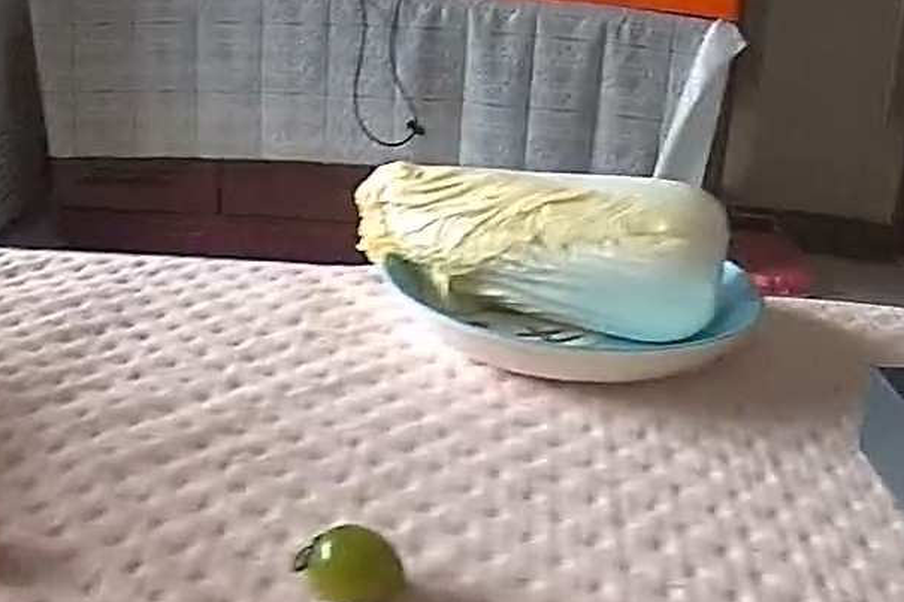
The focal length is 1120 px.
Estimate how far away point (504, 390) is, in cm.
52.9
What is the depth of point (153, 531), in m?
0.40
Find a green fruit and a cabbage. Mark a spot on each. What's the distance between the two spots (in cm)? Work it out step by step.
Green fruit: pixel (357, 565), depth: about 36.5 cm
Cabbage: pixel (552, 244), depth: about 55.2 cm
Difference in the image plane: about 15.3 cm
Depth difference = 55.2 - 36.5 = 18.7 cm
Straight-line distance = sqrt(difference in the image plane^2 + depth difference^2) = sqrt(15.3^2 + 18.7^2) = 24.2 cm
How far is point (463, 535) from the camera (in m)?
0.42
